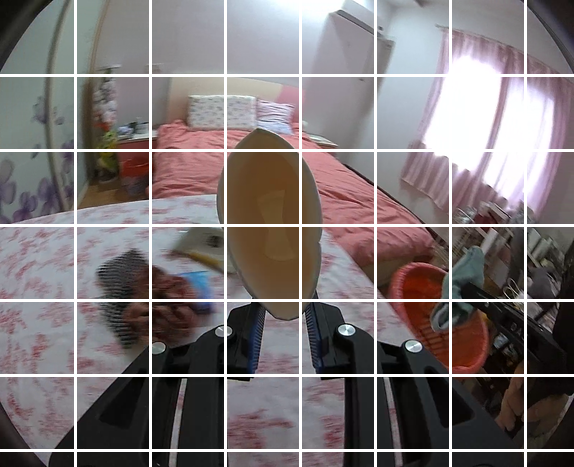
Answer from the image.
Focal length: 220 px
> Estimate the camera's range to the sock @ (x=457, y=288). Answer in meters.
0.17 m.
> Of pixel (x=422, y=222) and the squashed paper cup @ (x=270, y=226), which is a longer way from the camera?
Pixel (x=422, y=222).
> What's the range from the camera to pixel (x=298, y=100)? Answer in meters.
2.24 m.
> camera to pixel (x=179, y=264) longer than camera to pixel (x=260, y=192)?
Yes.
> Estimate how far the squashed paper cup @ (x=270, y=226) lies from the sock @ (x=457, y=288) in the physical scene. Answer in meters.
0.21 m.
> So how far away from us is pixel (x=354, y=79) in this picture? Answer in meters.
2.39 m.
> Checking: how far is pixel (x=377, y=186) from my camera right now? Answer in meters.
2.88 m.
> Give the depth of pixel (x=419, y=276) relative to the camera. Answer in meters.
0.44 m.
